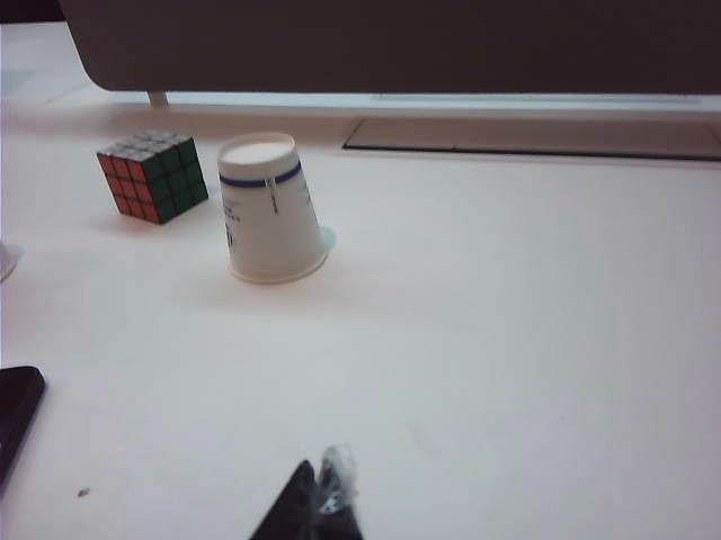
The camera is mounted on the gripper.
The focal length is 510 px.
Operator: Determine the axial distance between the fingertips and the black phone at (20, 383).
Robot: The black phone at (20, 383) is 142 mm ahead.
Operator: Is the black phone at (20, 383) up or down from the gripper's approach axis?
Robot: Go down.
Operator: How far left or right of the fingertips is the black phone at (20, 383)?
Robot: Something like 185 mm left.
